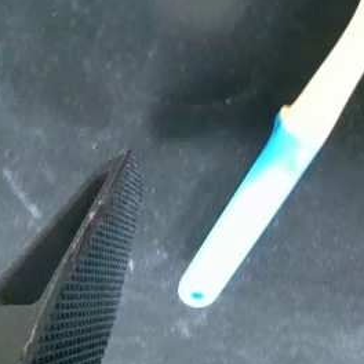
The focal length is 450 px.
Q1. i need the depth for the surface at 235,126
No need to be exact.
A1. 5 inches.

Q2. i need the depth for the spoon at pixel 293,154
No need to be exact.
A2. 5 inches.

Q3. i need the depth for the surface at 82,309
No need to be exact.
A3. 4 inches.

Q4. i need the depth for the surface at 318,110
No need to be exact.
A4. 5 inches.

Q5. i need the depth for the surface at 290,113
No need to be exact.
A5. 5 inches.

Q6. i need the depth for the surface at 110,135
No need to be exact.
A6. 6 inches.

